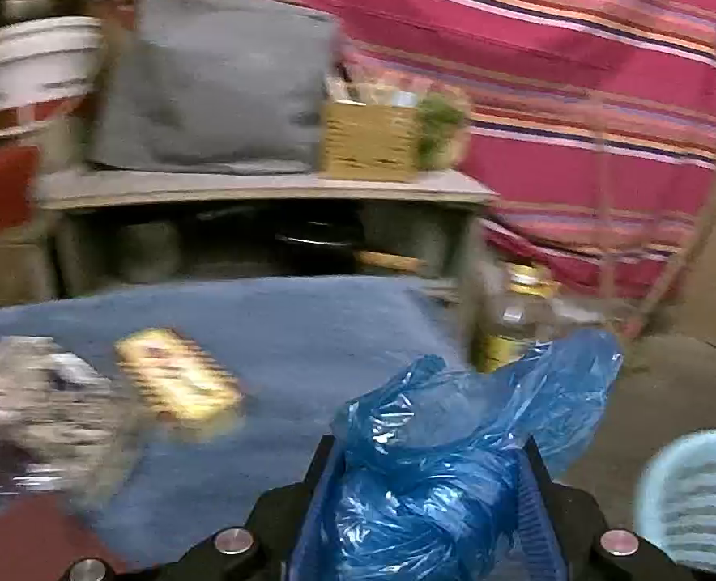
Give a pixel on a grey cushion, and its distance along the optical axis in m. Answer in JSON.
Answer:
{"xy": [215, 78], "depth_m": 0.788}

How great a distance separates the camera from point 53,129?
0.84 m

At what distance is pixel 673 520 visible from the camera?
0.32m

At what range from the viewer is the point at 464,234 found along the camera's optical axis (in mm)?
870

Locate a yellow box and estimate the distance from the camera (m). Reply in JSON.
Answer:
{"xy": [178, 378], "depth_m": 0.341}

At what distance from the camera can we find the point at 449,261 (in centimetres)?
92.2

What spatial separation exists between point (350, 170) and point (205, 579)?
80.4cm

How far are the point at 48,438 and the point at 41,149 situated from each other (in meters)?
0.84

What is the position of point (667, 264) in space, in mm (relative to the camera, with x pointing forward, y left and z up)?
(1411, -1002, 102)

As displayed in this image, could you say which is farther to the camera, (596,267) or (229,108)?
(596,267)

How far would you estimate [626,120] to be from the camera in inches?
49.04

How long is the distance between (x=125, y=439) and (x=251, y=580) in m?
0.26

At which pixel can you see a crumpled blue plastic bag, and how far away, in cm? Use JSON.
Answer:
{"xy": [433, 507], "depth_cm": 10.3}

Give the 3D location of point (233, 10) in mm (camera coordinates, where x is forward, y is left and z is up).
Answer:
(770, 233, 495)

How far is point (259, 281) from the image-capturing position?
20.41 inches

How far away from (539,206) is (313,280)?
978 millimetres

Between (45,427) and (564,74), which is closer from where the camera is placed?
(45,427)

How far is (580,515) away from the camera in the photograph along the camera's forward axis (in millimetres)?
78

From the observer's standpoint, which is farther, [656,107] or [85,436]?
[656,107]

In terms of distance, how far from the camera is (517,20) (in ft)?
3.54
